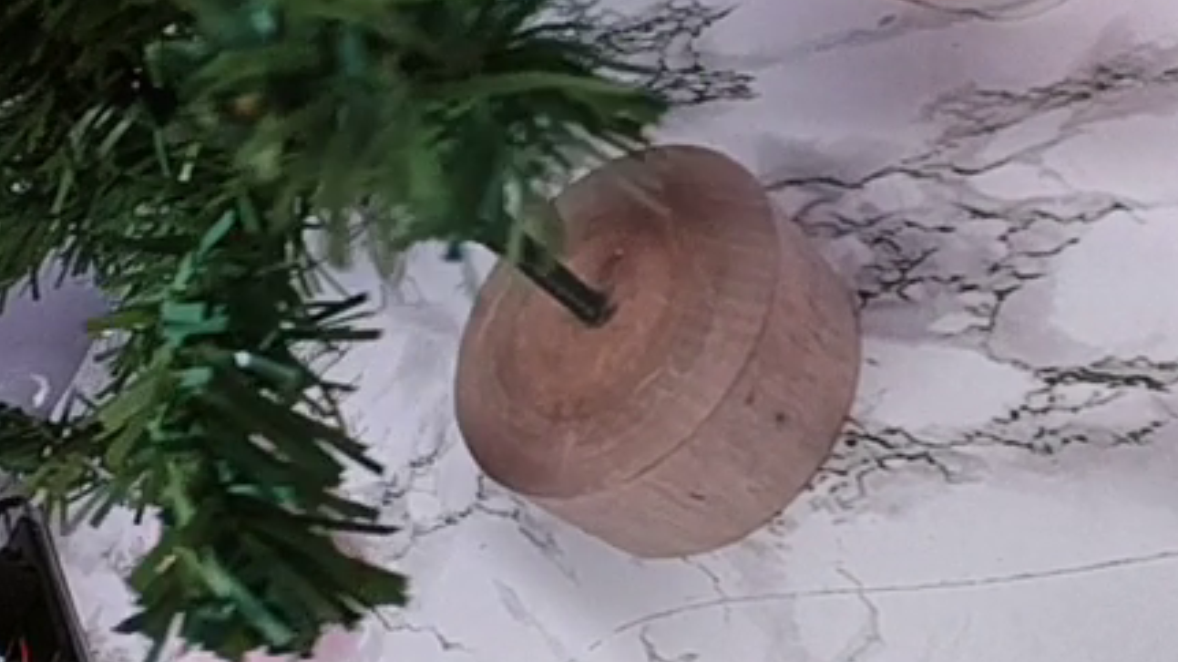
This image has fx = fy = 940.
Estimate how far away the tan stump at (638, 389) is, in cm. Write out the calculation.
True size ≈ 9.3 cm
Edge pixels: (539, 502), (788, 222)
Size in pixels = sqrt((788 - 539)^2 + (502 - 222)^2) = 375 px
Depth = focal length * true size / size in pixels = 940 * 9.3 / 375 = 23.3 cm
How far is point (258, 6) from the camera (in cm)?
11.1
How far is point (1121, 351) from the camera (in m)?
0.21
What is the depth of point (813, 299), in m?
0.24
